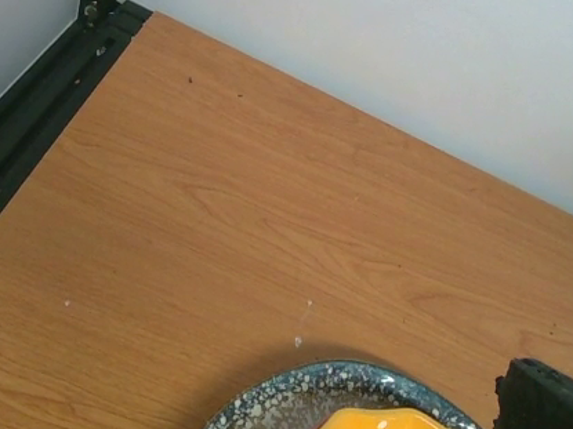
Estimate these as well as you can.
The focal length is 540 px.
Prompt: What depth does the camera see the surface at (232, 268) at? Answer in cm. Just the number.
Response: 40.0

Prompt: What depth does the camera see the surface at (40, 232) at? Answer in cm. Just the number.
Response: 35.0

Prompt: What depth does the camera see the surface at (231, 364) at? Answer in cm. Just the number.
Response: 35.7

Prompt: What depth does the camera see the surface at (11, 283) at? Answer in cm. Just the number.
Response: 32.3

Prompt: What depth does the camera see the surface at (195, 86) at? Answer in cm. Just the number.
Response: 49.6

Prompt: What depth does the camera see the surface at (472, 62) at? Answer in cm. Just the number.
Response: 53.2

